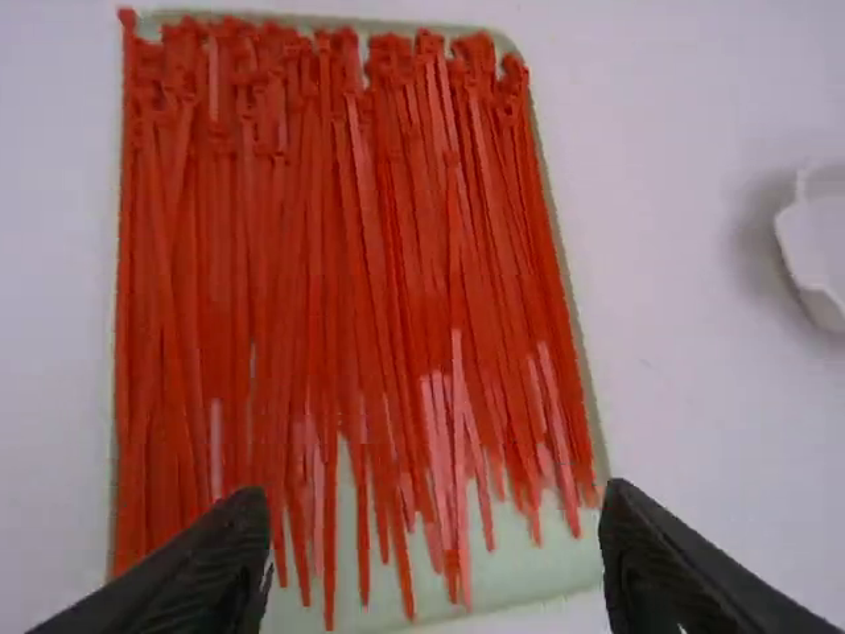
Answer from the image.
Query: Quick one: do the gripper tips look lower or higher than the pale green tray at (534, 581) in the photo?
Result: Higher.
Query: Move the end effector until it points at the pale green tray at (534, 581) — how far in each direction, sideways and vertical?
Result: 0.055 metres right, 0.180 metres down.
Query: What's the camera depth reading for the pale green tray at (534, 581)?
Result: Approximately 0.282 metres.
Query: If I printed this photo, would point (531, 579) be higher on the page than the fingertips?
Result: No.
